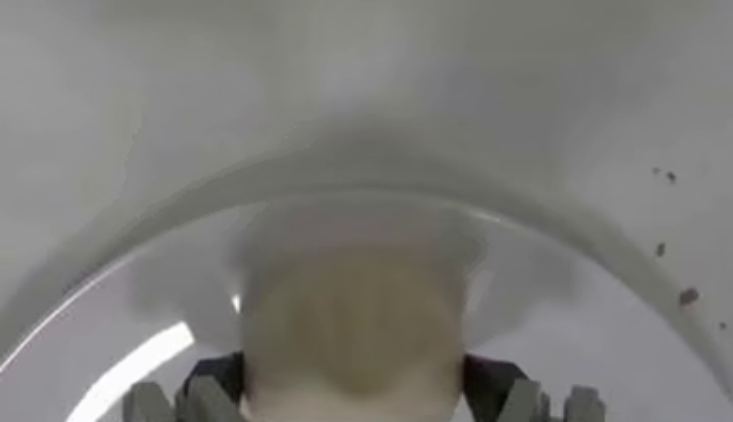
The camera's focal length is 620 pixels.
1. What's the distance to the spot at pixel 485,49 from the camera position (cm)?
26.1 centimeters
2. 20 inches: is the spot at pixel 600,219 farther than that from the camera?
No
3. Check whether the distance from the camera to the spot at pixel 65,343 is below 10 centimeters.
No
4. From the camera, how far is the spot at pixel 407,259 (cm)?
23.6 centimeters
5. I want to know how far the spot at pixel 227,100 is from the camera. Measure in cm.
24.7 centimeters
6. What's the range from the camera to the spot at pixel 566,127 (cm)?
26.2 centimeters
